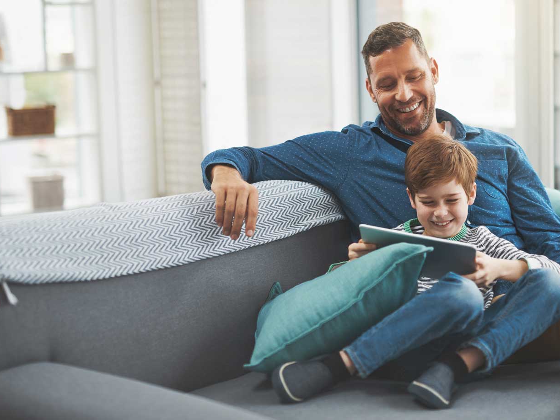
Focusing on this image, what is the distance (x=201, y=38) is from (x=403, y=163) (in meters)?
2.90

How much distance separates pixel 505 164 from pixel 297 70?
9.22 ft

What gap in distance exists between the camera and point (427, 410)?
4.60 feet

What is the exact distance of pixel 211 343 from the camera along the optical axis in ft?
5.62

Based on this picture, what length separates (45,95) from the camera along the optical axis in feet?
16.1

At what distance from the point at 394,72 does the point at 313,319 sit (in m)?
0.89

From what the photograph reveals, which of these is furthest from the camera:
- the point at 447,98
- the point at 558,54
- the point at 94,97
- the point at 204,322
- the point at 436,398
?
the point at 94,97

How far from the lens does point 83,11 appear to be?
4910 millimetres

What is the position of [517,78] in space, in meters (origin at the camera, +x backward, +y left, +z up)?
(-3.50, -1.11, 0.61)

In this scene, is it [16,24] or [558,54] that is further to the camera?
[16,24]

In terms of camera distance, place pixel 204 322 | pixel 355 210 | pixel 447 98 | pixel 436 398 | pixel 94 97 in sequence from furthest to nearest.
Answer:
1. pixel 94 97
2. pixel 447 98
3. pixel 355 210
4. pixel 204 322
5. pixel 436 398

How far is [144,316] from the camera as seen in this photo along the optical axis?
5.29 ft

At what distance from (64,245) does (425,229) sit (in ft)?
2.71

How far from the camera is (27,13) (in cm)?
474

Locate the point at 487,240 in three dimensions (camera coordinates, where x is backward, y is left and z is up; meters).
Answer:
(-1.82, -0.50, -0.07)

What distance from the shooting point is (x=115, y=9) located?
492 cm

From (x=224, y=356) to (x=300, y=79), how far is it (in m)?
3.25

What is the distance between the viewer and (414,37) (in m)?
2.14

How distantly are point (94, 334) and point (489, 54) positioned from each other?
114 inches

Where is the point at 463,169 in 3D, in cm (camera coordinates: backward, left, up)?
(-177, -43, 9)

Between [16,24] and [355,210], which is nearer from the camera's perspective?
[355,210]

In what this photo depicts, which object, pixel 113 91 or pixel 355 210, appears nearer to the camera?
pixel 355 210

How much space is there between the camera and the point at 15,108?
179 inches
